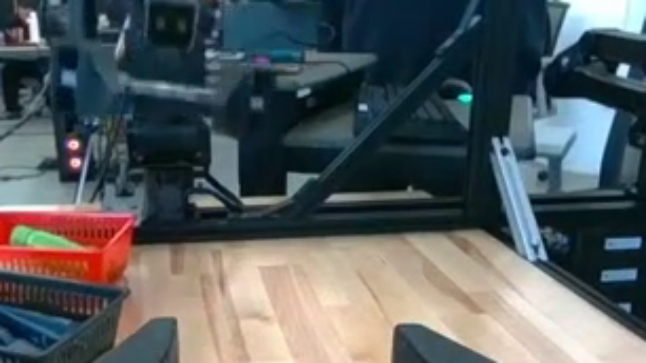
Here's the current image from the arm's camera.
[INFO] point (x=288, y=269) distance from lens: 30 inches
[INFO] Euclidean point (x=220, y=275)–point (x=288, y=269): 3 inches
[INFO] range to point (x=220, y=275): 29 inches
[INFO] point (x=427, y=302) distance from viewpoint: 27 inches
